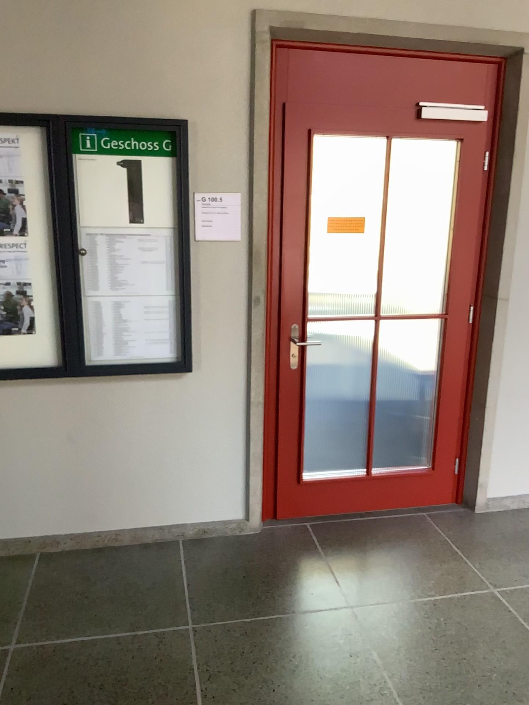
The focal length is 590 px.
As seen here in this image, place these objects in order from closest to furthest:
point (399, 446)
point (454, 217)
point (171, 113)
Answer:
point (171, 113) < point (454, 217) < point (399, 446)

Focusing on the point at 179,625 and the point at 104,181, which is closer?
the point at 179,625

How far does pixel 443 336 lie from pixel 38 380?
2049 millimetres

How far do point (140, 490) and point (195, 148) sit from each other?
1657 mm

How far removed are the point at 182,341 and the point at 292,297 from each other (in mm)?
586

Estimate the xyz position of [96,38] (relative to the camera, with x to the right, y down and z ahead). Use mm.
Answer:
(-691, -1267, 2441)

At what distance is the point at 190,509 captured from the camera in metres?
3.02

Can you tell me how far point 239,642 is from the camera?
2273 mm

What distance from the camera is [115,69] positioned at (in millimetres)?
2482

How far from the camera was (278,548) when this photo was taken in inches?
115

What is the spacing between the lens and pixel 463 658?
222 centimetres

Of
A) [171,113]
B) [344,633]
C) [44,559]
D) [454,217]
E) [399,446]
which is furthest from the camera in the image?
[399,446]

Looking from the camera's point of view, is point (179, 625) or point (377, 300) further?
point (377, 300)

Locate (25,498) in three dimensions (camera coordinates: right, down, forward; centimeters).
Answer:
(-115, 74, 283)

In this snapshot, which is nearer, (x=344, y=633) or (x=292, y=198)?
(x=344, y=633)

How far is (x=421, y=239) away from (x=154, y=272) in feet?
4.48

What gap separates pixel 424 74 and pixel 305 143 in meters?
0.67

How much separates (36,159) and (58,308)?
631 mm

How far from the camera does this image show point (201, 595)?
2.54 m

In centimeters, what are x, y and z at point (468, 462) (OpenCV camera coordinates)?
(115, 66, 332)

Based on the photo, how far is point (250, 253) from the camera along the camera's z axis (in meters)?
2.82

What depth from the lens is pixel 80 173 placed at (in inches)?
99.7

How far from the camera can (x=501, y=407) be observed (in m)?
3.19
